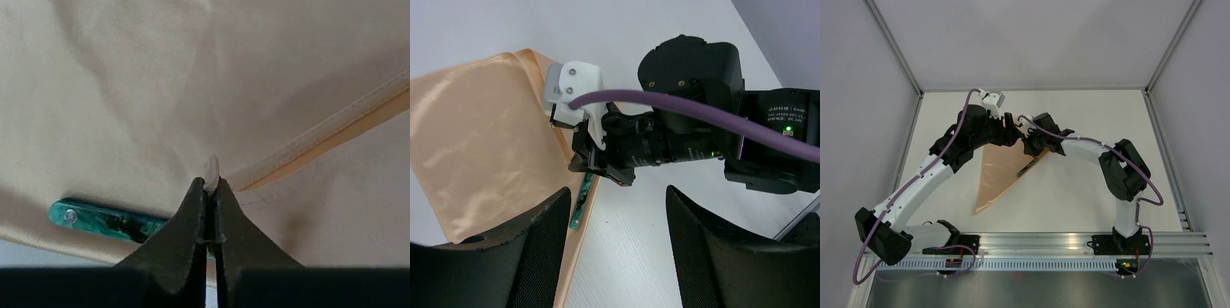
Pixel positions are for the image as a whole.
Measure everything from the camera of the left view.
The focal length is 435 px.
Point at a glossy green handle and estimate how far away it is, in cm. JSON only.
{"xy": [101, 217], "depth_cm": 20.0}
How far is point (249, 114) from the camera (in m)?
0.193
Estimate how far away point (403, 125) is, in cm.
18.4
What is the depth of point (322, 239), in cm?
19.0
